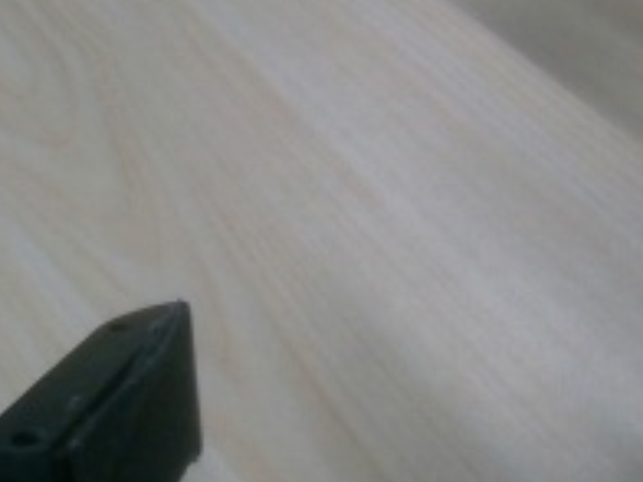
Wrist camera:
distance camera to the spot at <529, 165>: 15 cm.
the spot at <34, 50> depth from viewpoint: 21 cm.
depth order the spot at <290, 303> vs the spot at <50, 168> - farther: The spot at <50, 168>.
